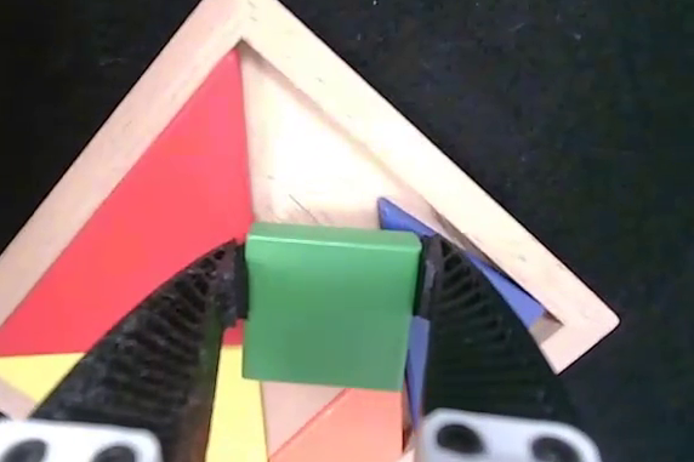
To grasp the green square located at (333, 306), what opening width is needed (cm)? 3.6 cm
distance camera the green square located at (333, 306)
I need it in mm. 120 mm
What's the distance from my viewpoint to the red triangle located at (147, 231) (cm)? 12.5 cm
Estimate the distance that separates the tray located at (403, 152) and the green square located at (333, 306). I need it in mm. 38 mm
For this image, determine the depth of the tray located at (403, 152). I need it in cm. 12.4 cm
